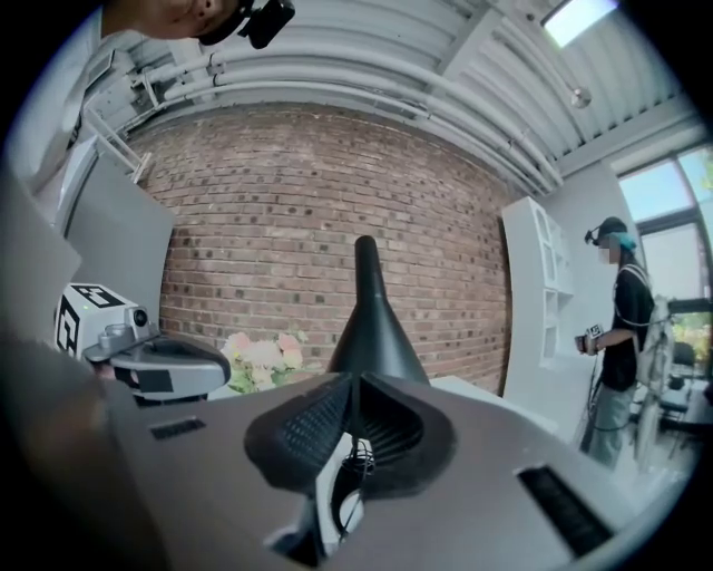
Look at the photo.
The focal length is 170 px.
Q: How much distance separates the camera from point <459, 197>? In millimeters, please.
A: 1018 mm
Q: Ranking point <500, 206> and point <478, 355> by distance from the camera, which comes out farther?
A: point <500, 206>
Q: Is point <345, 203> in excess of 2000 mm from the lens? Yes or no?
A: no
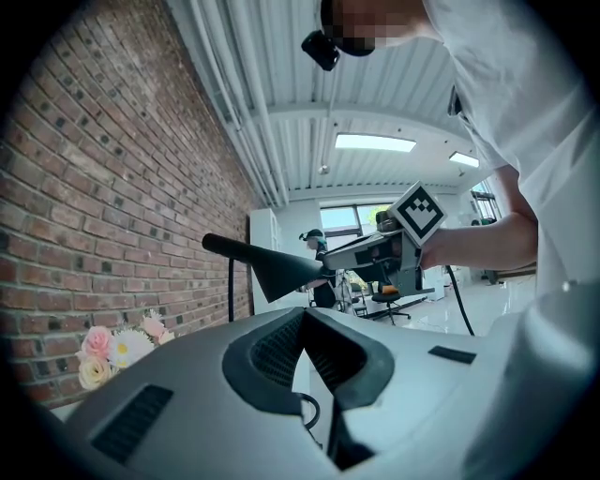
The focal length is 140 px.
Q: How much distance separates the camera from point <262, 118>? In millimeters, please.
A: 1091 mm
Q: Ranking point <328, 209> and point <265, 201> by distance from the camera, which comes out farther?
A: point <328, 209>
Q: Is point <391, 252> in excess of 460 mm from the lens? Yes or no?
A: no
